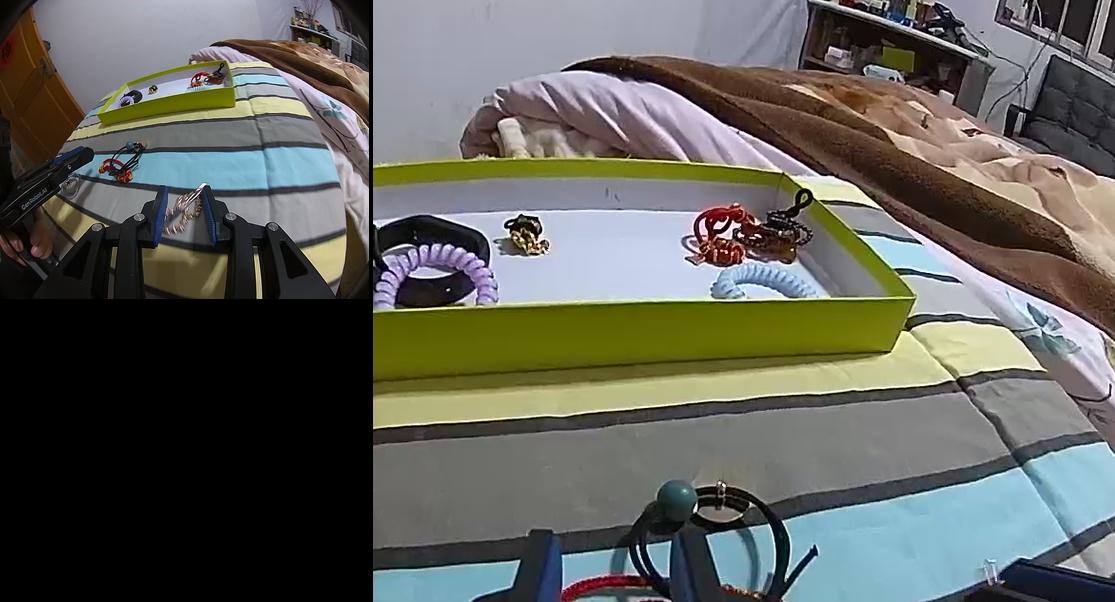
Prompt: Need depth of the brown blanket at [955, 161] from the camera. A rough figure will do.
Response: About 85 centimeters

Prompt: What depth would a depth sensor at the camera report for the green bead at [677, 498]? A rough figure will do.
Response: About 17 centimeters

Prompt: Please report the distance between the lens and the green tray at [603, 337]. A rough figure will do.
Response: About 22 centimeters

